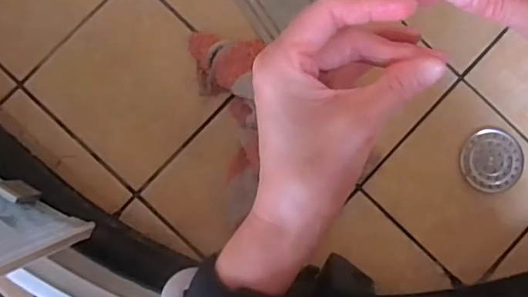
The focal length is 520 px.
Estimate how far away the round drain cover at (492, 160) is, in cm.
51.8
